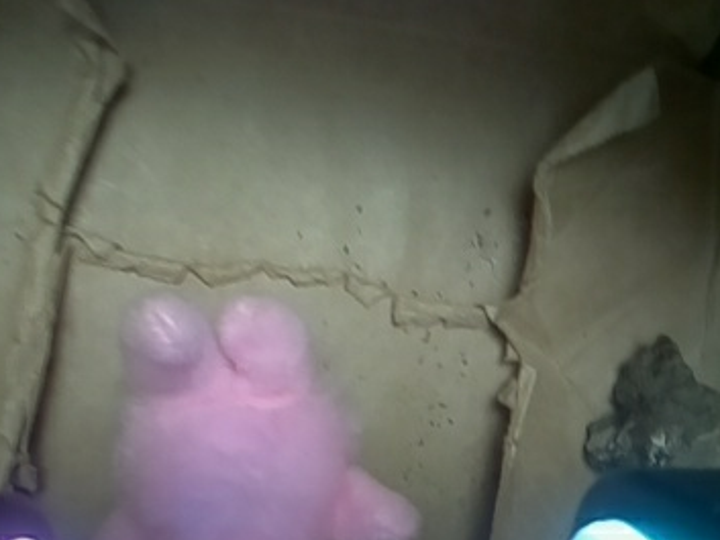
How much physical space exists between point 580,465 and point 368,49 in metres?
0.106

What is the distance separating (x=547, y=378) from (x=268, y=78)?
9.3 centimetres

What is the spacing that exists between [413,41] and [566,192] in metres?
0.049

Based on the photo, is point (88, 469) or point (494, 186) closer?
point (88, 469)

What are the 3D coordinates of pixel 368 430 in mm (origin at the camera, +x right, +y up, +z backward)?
(2, -35, -147)

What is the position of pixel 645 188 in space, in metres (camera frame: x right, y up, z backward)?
(0.066, 0.019, -0.161)

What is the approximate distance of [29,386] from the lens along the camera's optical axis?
0.131 metres

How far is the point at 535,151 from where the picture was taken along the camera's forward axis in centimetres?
16.2

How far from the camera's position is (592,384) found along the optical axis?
0.520 ft

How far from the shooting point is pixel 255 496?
97 mm

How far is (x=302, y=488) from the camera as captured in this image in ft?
0.328

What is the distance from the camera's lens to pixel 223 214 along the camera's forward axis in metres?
0.146

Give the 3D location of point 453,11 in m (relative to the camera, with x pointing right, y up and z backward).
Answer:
(0.022, 0.059, -0.157)

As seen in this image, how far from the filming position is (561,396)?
156 millimetres

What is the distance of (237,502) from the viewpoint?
9.6 centimetres

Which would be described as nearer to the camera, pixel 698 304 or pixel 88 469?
pixel 88 469

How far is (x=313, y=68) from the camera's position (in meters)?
0.154

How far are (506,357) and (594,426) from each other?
2.6cm

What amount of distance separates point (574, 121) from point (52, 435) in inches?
5.40

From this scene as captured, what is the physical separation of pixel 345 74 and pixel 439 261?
0.048m
